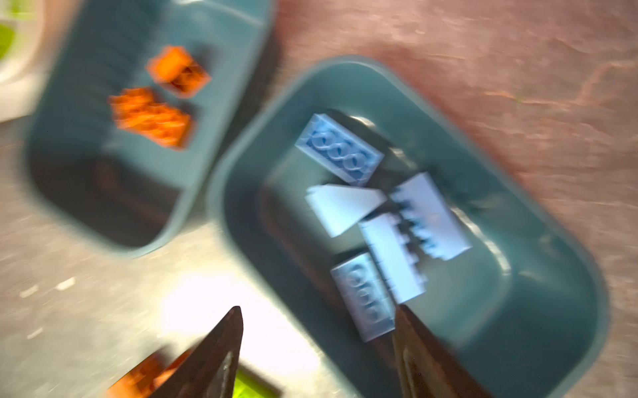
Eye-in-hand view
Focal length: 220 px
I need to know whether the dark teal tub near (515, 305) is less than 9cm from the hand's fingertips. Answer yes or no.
No.
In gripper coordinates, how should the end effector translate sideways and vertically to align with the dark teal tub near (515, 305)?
Right by 16.0cm, then down by 6.6cm.
